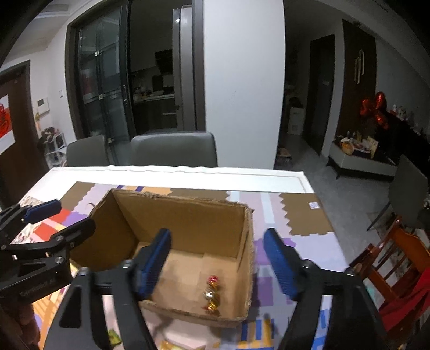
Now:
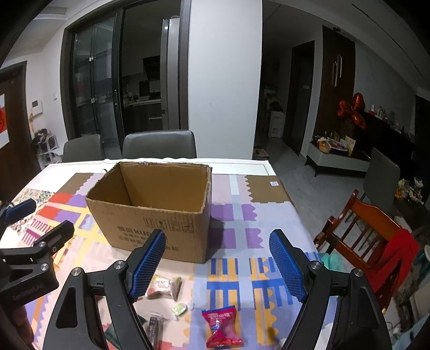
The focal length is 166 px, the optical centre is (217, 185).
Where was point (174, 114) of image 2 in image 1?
[189, 109]
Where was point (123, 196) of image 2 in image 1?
[122, 232]
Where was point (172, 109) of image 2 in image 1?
[187, 104]
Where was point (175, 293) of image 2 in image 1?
out of view
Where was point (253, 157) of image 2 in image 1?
[276, 159]
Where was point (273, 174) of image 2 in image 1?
[311, 190]
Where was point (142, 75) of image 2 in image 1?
[155, 69]
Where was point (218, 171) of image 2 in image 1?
[247, 187]
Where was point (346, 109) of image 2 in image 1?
[368, 108]
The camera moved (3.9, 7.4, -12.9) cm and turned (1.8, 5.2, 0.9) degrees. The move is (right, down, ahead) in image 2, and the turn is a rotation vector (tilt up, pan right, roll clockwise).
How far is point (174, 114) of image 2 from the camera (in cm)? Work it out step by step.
In image 1: (189, 109)
Lens distortion: too large to triangulate
Depth by eye ≈ 146.8 cm
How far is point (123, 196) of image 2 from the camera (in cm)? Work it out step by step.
In image 1: (122, 232)
Lens distortion: too large to triangulate
Depth by eye ≈ 38.9 cm
